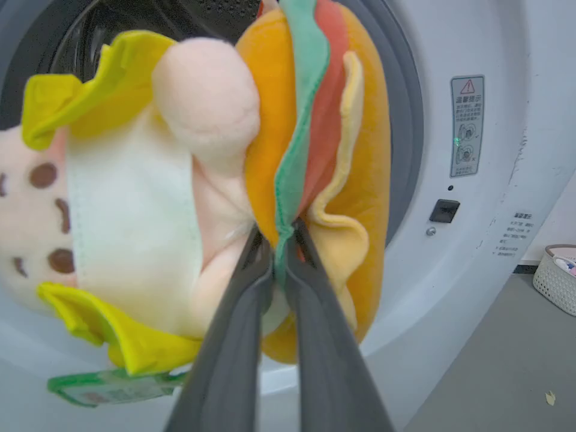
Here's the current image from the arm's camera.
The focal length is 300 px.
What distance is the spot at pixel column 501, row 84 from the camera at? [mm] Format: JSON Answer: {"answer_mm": 210}
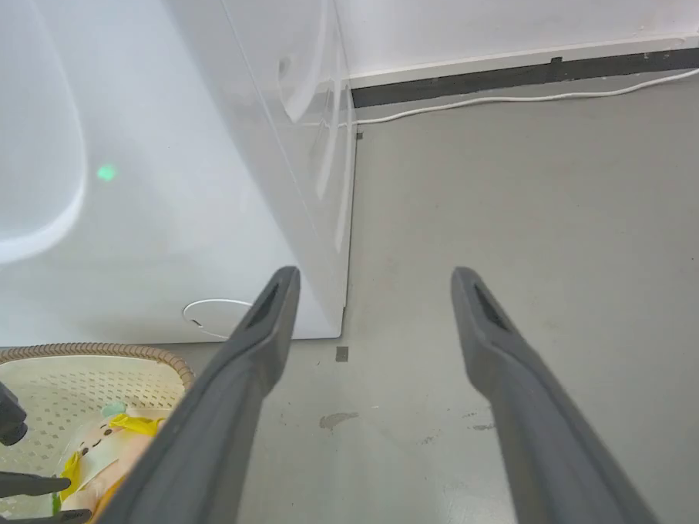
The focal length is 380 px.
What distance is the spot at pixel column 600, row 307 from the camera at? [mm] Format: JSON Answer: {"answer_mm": 462}
